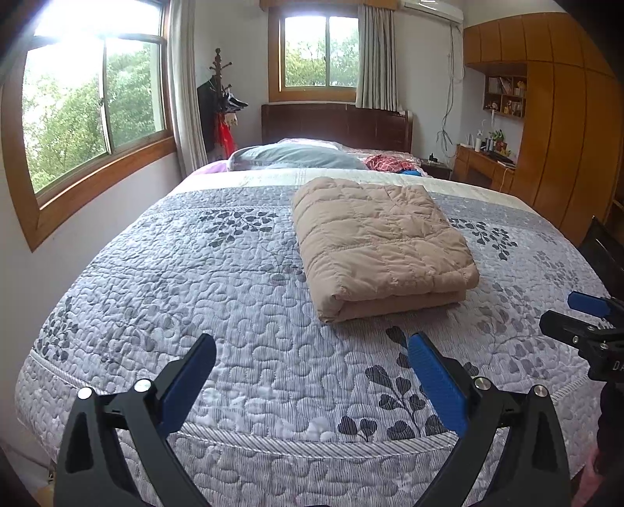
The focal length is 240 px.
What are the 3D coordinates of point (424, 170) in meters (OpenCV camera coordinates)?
(1.259, -1.074, 2.324)

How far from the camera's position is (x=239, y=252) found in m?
0.40

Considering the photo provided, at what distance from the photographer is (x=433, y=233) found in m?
0.30

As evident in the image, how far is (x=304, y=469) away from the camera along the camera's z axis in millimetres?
150

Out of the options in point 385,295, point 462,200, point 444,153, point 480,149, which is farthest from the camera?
point 444,153

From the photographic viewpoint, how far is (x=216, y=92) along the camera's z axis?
1.71m

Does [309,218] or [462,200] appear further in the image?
[462,200]

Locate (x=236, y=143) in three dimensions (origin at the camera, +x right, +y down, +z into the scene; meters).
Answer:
(-0.900, -1.473, 2.520)

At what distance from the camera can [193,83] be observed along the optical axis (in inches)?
54.66

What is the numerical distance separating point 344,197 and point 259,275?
18.6cm

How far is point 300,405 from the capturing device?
201 mm

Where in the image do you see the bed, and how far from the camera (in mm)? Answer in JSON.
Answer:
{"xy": [117, 296], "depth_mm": 301}

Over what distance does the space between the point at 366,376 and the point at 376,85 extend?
112.38 inches

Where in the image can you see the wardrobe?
[565,129]

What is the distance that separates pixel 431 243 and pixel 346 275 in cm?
13.3

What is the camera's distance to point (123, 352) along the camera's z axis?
0.24 metres

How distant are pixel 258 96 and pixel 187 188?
2.32m

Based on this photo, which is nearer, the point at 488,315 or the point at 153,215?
the point at 488,315

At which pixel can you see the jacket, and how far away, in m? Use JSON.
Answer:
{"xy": [378, 242], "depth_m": 0.289}

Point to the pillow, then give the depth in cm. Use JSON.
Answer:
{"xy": [296, 158], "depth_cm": 103.5}

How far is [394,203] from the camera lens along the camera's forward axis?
372 millimetres
